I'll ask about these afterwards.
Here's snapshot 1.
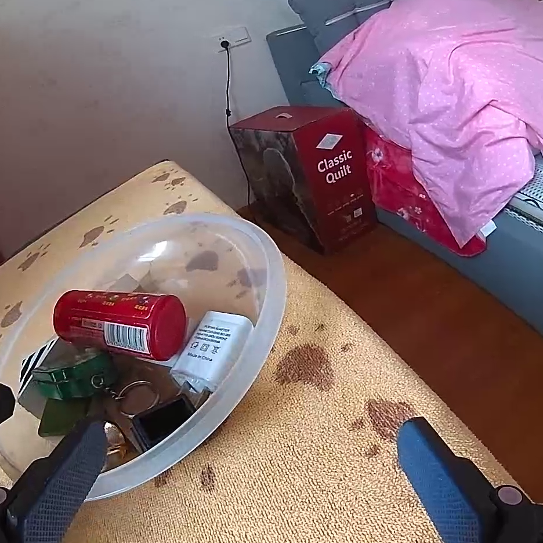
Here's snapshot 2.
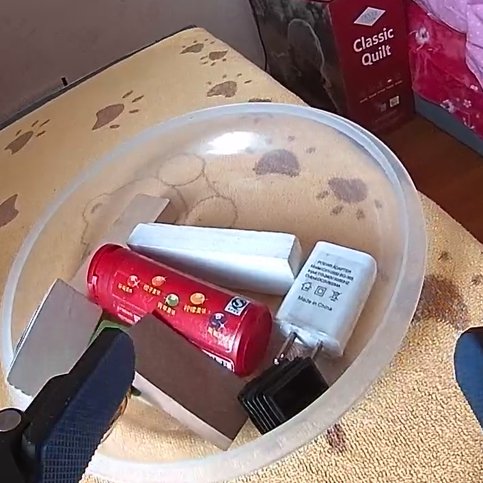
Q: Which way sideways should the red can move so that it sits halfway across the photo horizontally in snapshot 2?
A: right
